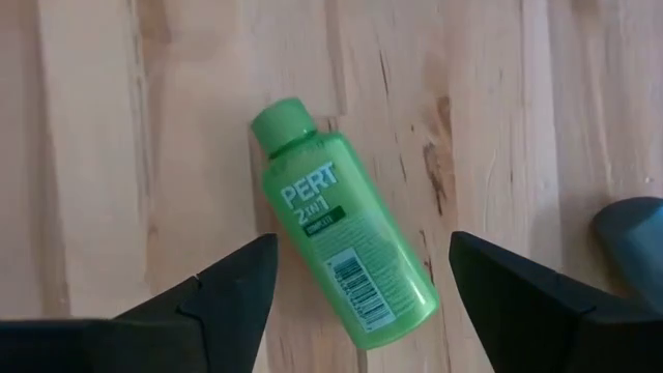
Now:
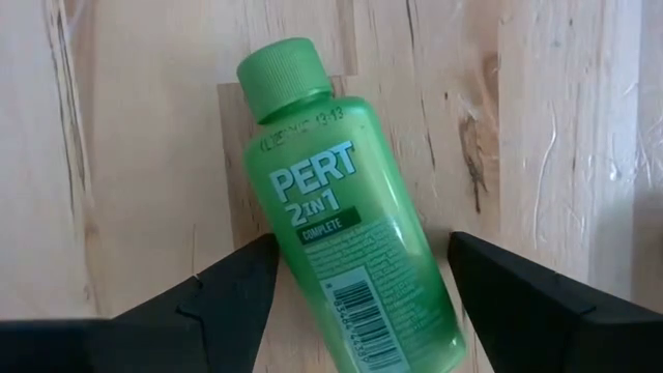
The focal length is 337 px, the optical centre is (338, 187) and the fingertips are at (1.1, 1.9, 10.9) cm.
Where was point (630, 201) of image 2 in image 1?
[556, 204]
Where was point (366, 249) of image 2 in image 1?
[351, 234]
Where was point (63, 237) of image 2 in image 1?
[132, 236]
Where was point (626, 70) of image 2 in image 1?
[544, 108]
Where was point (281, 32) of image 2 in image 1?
[291, 88]
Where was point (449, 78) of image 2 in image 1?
[414, 115]
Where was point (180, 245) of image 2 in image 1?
[216, 240]
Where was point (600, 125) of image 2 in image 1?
[528, 148]
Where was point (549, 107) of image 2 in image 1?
[489, 135]
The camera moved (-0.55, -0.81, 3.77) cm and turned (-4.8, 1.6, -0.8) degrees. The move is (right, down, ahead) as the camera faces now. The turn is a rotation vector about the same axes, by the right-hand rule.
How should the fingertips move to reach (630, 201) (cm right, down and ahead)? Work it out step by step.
Match in image 1: (556, 204)
Lens distortion: small
With the camera's turn undone = (556, 204) rotated by (4.8, -1.6, 0.8) degrees = (543, 179)
Disparity in x = 543 - 630 = -87 px
Pixels from centre = 543 - 338 = 205 px
Depth = (focal length * move right - pixels from centre * move ahead) / disparity = (337 * (-0.55) - 205 * 3.77) / (-87) = (-185.35 - 772.85) / (-87) = -958.2 / (-87) = 11.0 cm
Right of the camera: about 9.7 cm
Down from the camera: about 0.5 cm
From the fingertips = (right, down, depth) - fingertips = (9.7, 0.5, 11.0) - (1.1, 1.9, 10.9) = (8.6, -1.4, 0.1) cm
Between the fingers? no
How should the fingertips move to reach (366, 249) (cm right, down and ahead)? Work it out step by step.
Match in image 1: (351, 234)
Lens distortion: small
With the camera's turn undone = (351, 234) rotated by (4.8, -1.6, 0.8) degrees = (341, 206)
Disparity in y = 206 - 249 = -43 px
Pixels from centre = 206 - 187 = 19 px
Depth = (focal length * move down - pixels from centre * move ahead) / disparity = (337 * (-0.81) - 19 * 3.77) / (-43) = (-272.97 - 71.63) / (-43) = -344.6 / (-43) = 8.0 cm
Right of the camera = (x - centre x) * depth / focal length = (366 - 338) * 8.0 / 337 = 0.7 cm
Down from the camera = (y - centre y) * depth / focal length = (249 - 187) * 8.0 / 337 = 1.5 cm
From the fingertips = (right, down, depth) - fingertips = (0.7, 1.5, 8.0) - (1.1, 1.9, 10.9) = (-0.4, -0.4, -2.9) cm
Between the fingers? maybe
